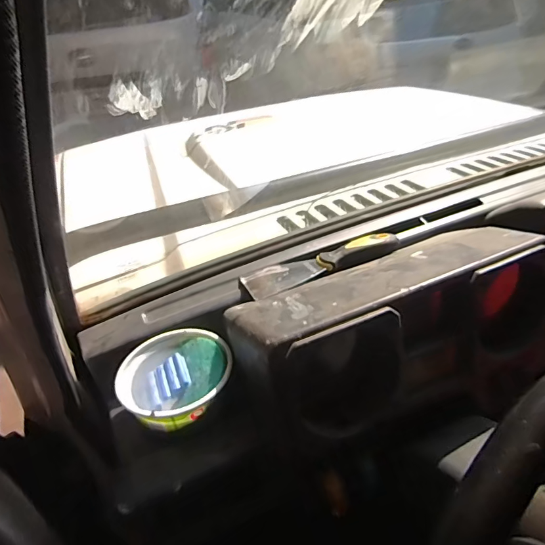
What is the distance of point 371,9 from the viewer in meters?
0.251

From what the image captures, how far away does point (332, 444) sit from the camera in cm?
39.1

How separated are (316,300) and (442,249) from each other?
174mm

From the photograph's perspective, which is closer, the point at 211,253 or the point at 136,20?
the point at 136,20

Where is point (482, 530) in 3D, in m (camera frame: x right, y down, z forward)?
(0.101, 0.124, 0.201)

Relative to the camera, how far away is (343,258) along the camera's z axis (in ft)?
1.676

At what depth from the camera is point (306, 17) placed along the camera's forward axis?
0.763 feet

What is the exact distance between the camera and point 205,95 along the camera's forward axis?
25.2cm

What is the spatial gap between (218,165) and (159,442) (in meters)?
0.711

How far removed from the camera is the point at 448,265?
416 mm

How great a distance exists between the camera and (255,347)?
35.9cm

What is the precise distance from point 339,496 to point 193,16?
1.321 ft

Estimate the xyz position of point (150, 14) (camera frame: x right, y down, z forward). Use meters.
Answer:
(-0.055, -0.117, 0.189)

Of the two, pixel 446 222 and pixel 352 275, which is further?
pixel 446 222

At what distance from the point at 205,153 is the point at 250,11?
87.0 centimetres

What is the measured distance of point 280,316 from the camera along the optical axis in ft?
1.242

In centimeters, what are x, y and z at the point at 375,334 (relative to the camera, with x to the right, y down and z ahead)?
(9.4, 5.6, 37.8)

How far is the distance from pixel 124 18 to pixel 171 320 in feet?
1.101

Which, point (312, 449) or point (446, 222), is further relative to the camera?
point (446, 222)

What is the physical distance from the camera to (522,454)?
20.8 centimetres

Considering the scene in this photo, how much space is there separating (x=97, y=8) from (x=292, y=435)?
32.9 cm

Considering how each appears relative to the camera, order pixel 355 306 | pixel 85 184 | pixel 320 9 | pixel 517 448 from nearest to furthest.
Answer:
pixel 517 448 → pixel 320 9 → pixel 355 306 → pixel 85 184

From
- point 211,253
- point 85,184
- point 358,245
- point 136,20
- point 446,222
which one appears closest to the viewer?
point 136,20
